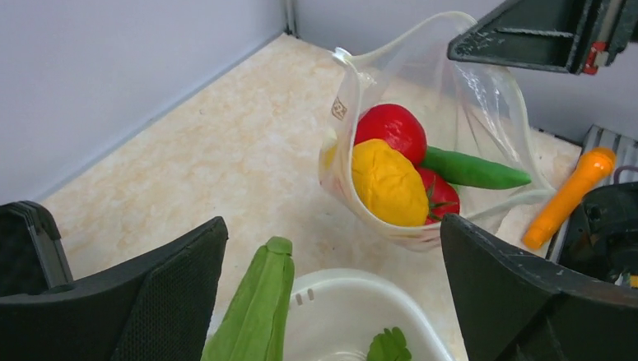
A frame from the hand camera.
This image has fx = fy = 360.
distance from camera to the surface at 601,252 (cm)? -> Approximately 39.8 centimetres
camera distance: the surface at 495,339 less than the surface at 235,253? Reply YES or NO. -> YES
What's the as-the-crow-flies distance from the surface at 601,252 to the surface at 231,223 (cm)? -> Approximately 49.1 centimetres
How far is the surface at 157,7 to the surface at 235,253 (cm)? -> Approximately 46.2 centimetres
How much depth separates the surface at 231,223 from the surface at 157,7 (cm)? -> Approximately 8.4 centimetres
What's the camera depth reading for the surface at 150,212 (cm)? -> Approximately 57.4 centimetres
Checking: how far is the surface at 207,187 from the surface at 495,339 (cm)? -> Approximately 55.6 centimetres
Depth to the surface at 207,187, please. Report lengths in cm. -> Approximately 60.1 centimetres
